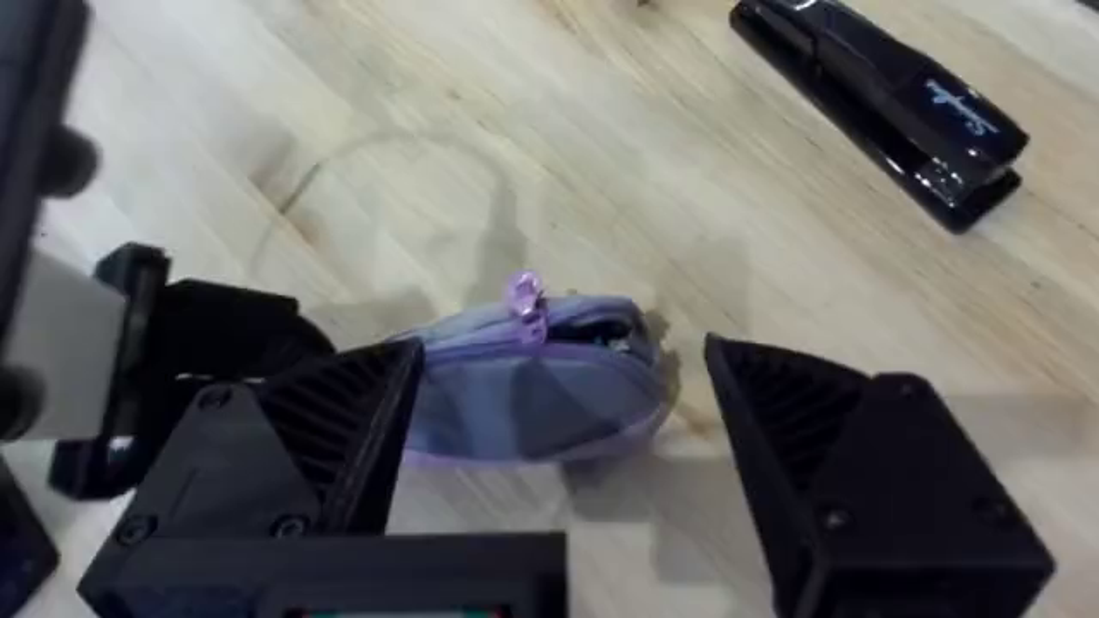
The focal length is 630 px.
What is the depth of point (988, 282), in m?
0.330
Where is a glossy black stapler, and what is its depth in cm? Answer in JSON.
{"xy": [885, 103], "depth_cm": 31.8}
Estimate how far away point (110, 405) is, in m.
0.240
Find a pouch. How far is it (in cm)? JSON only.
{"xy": [534, 387], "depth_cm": 29.8}
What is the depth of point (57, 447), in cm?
24.6
